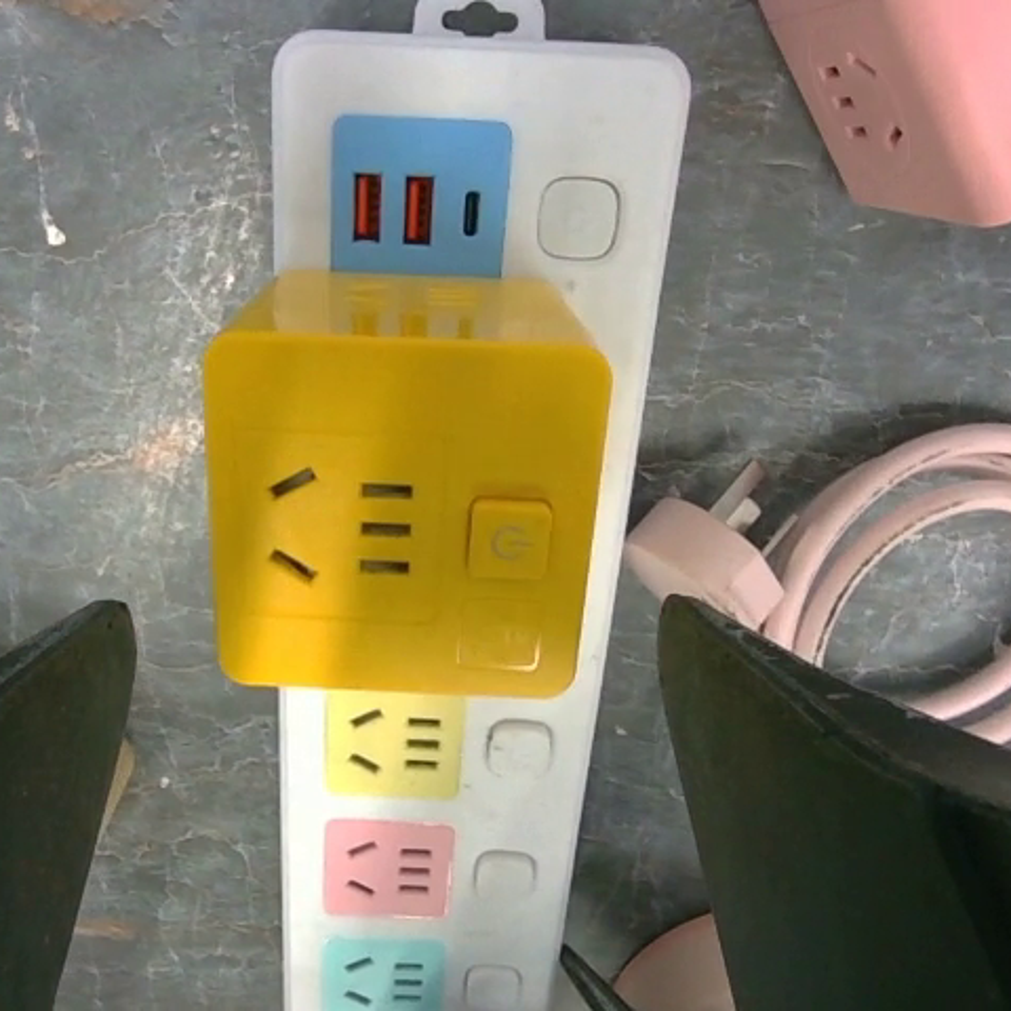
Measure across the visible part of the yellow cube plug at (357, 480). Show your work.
True size ≈ 5.7 cm
Endpoints: (210, 474), (597, 492)
Size in pixels = √((597 - 210)² + (492 - 474)²) = 387 px
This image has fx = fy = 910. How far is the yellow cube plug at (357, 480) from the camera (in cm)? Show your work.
Distance = focal length · true size / size in pixels = 910 · 5.7 / 387 = 13.4 cm
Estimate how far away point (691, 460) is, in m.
0.226
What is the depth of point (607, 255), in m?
0.178
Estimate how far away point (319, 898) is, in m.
0.245
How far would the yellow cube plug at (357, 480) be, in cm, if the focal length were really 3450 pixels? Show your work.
Distance = focal length · true size / size in pixels = 3450 · 5.7 / 387 = 50.8 cm
